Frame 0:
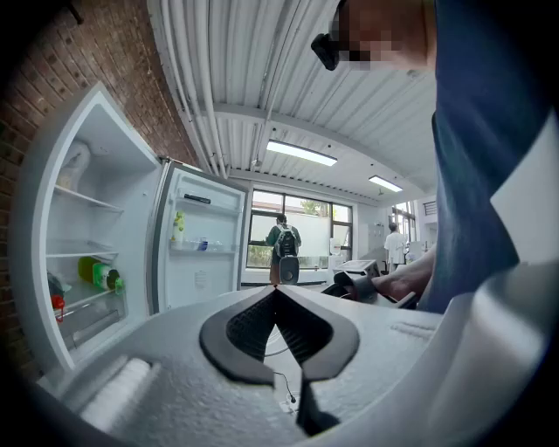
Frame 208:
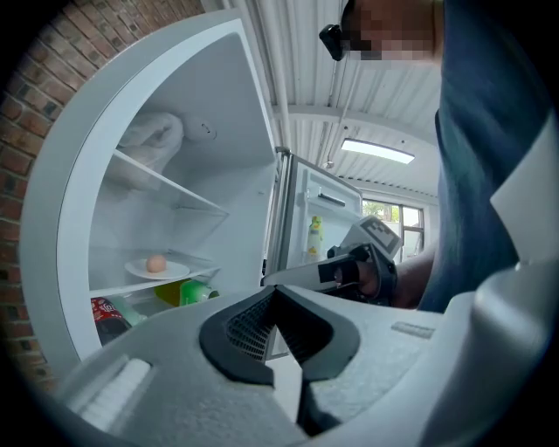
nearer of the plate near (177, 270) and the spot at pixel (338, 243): The plate near (177, 270)
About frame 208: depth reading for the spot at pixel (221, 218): 0.5 metres
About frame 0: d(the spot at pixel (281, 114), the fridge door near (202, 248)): 1.9 metres
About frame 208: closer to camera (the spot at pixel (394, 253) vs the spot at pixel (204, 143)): The spot at pixel (394, 253)
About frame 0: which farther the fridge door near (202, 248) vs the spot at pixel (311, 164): The spot at pixel (311, 164)
